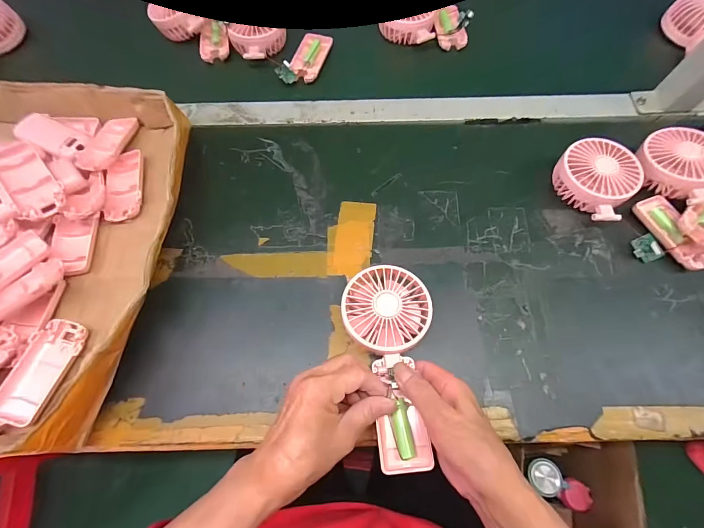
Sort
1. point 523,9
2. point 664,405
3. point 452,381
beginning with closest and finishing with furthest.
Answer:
point 452,381 < point 664,405 < point 523,9

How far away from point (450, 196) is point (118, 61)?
2.553 feet

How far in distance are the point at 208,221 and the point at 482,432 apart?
367 mm

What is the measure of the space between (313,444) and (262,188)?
1.012 ft

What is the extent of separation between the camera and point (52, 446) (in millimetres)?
270

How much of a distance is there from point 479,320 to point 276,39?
0.498 m

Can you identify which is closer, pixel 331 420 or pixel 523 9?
pixel 331 420

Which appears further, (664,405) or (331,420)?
(664,405)

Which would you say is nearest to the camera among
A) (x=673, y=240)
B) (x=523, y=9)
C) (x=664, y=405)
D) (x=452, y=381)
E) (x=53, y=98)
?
(x=452, y=381)

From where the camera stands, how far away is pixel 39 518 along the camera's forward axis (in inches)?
31.19

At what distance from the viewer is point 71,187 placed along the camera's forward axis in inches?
15.27

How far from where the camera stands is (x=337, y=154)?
45.2 centimetres

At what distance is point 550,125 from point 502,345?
0.320 m

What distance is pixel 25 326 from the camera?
357 millimetres

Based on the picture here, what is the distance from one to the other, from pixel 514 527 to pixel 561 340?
18.9 centimetres

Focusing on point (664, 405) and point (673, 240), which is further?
point (673, 240)

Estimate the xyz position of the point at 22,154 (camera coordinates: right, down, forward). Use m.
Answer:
(-0.371, -0.124, 0.380)

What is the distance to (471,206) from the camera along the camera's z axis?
422 mm

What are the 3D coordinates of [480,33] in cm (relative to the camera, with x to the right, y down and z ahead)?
(32.9, -58.9, 86.1)

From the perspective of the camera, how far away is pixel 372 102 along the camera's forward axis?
479 millimetres

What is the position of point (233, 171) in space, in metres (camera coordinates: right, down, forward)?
(-0.157, -0.121, 0.444)

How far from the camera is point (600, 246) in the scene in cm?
39.7

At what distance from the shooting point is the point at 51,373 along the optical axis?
0.328m
